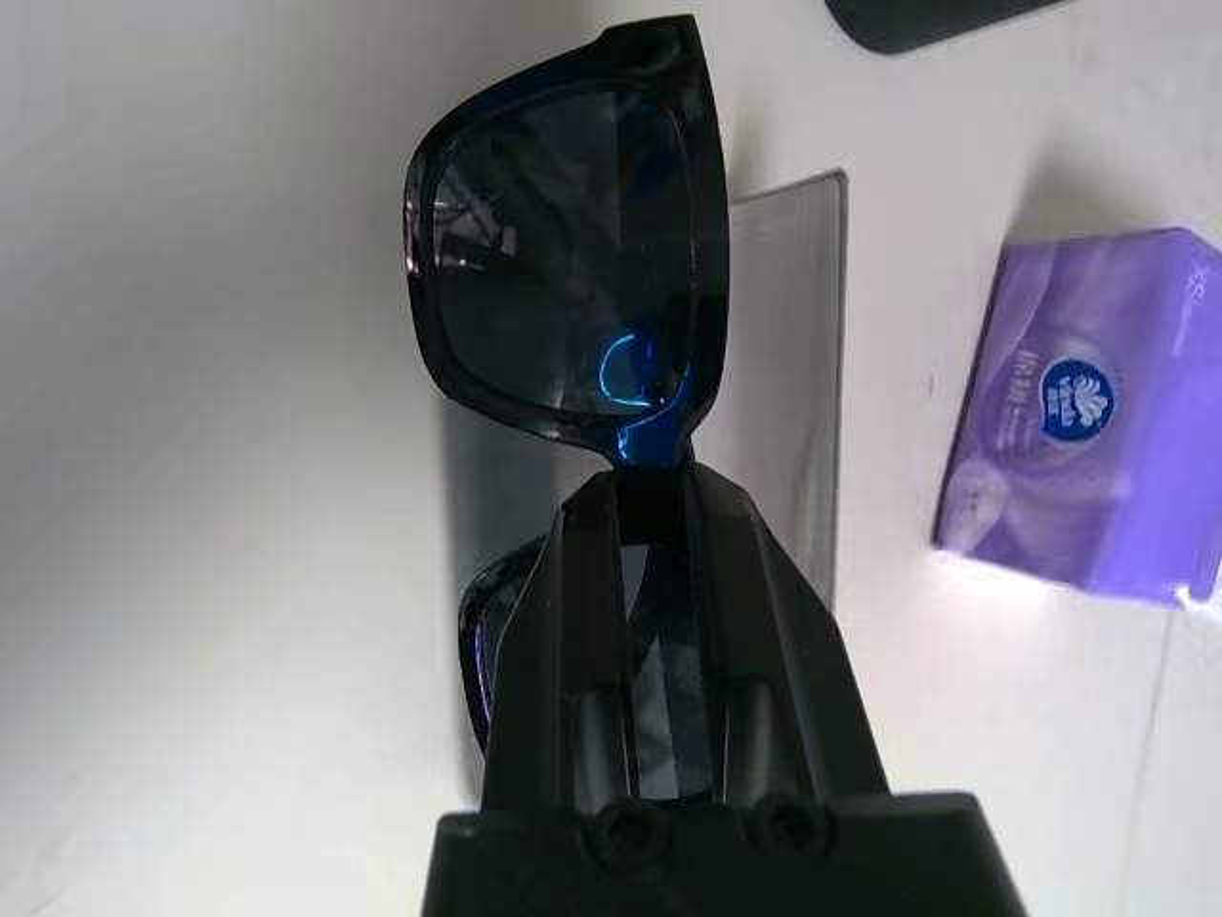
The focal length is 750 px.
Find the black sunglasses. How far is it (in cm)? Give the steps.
Location: (562, 241)
Edges: (558, 56), (575, 445)
Span in the image = √((575 − 558)² + (445 − 56)²) = 389 px
True span ≈ 6.1 cm
Distance from the camera = focal length × true span ÷ span in the image = 750 × 6.1 ÷ 389 = 11.8 cm
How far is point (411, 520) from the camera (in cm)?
19.0
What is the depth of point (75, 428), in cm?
15.4
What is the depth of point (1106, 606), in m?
0.349
